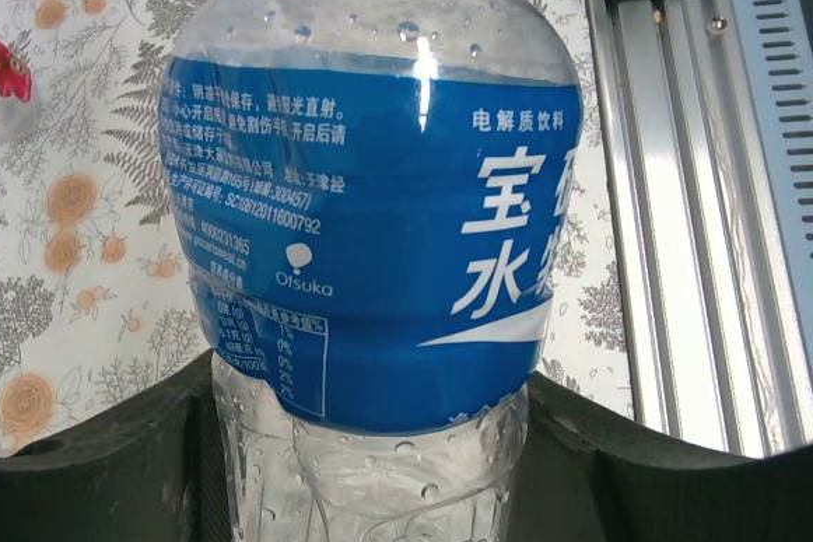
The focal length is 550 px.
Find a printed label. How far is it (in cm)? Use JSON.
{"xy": [370, 219], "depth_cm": 5.9}
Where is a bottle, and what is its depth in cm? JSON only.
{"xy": [372, 114], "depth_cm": 5.6}
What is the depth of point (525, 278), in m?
0.068
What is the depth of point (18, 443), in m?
0.352
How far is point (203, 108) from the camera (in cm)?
6.5
